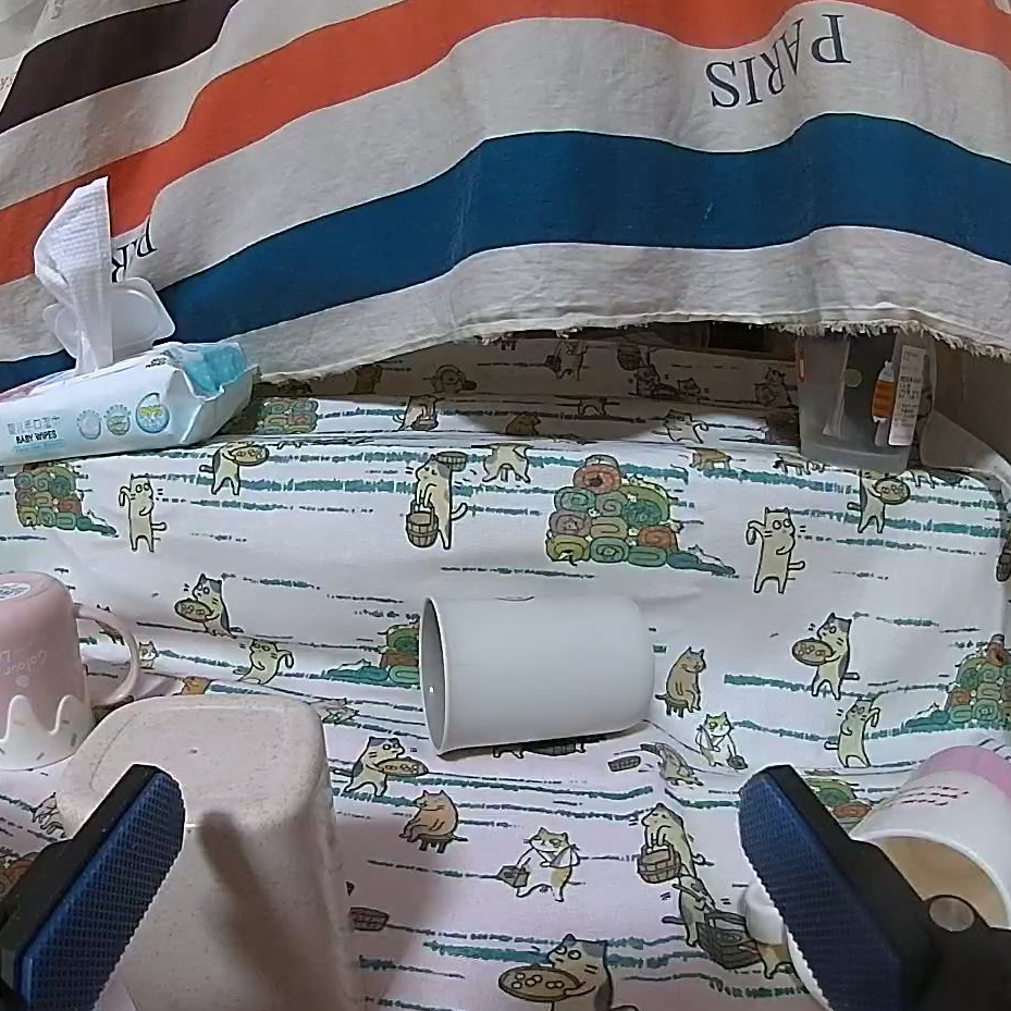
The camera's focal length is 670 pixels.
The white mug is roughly 7 cm across.
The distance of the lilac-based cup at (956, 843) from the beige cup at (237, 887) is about 19 cm.
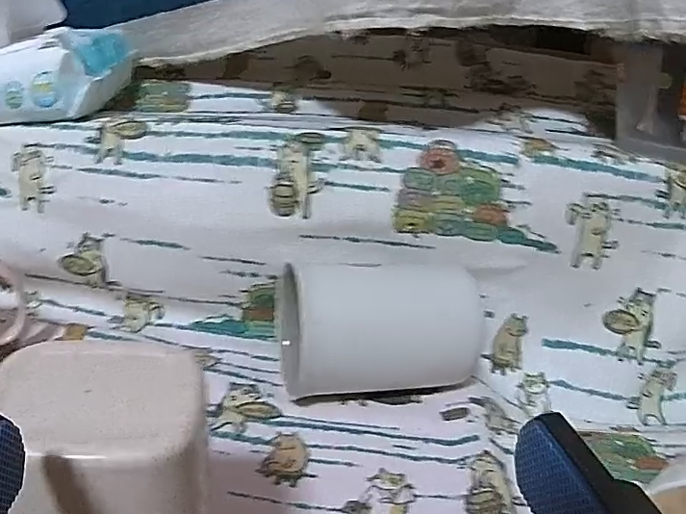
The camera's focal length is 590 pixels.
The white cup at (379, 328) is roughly 7 cm across.
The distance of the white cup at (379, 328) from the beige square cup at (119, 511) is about 21 cm.
